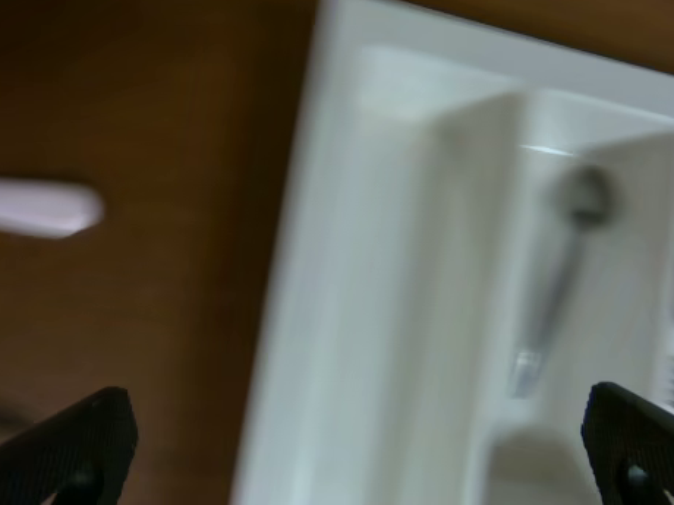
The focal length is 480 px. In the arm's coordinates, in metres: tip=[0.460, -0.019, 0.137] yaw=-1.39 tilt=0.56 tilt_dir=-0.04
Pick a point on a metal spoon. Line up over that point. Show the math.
Metal spoon: pixel (585, 192)
Spot straight below the gripper: (320, 335)
Error right in the image ≈ 0.140 m
Error up in the image ≈ 0.077 m
Image right, in the arm's axes = (cos(yaw), sin(yaw)) = (cos(-1.39), sin(-1.39)) = (0.180, -0.984)
Image up, in the arm's axes = (-sin(yaw), cos(yaw)) = (0.984, 0.180)
Move = error right * image right + error up * image up = 0.140 * (0.180, -0.984) + 0.077 * (0.984, 0.180) = (0.101, -0.124) m
Goal = tip + move = (0.460, -0.019) + (0.101, -0.124) = (0.561, -0.143) m
Distance to move = sqrt(0.101^2 + (-0.124)^2) = 0.160 m
Lined up before the move (within 0.02 m)? 0.160 >= 0.02, so no
